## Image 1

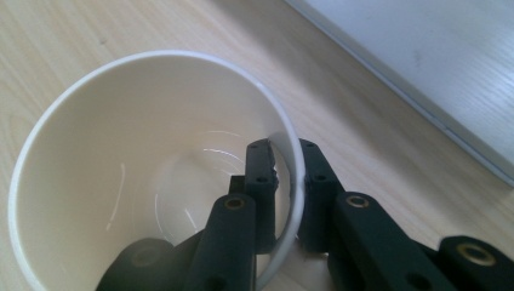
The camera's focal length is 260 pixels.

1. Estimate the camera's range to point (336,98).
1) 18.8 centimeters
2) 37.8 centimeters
1) 18.8 centimeters
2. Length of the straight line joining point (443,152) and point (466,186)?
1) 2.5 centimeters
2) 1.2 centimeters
1) 2.5 centimeters
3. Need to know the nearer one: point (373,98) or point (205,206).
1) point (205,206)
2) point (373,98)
1) point (205,206)
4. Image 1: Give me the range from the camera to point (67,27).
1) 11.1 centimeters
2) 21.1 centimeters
2) 21.1 centimeters
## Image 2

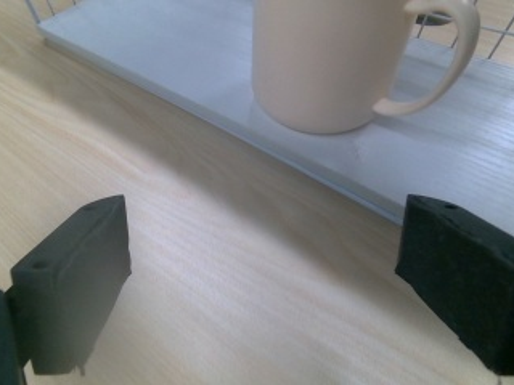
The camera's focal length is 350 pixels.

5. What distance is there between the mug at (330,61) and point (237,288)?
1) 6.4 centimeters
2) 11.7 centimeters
2) 11.7 centimeters
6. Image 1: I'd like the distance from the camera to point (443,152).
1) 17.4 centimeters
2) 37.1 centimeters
1) 17.4 centimeters
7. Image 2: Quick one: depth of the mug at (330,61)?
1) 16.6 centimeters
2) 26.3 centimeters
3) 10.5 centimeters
1) 16.6 centimeters
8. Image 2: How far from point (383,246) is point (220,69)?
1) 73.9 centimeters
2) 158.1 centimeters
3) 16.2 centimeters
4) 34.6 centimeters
3) 16.2 centimeters
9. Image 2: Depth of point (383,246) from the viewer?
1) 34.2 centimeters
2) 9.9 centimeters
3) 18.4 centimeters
3) 18.4 centimeters
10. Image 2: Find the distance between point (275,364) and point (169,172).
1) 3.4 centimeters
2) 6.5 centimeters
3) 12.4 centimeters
3) 12.4 centimeters
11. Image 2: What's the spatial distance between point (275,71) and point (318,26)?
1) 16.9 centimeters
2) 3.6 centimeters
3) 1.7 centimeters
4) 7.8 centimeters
2) 3.6 centimeters
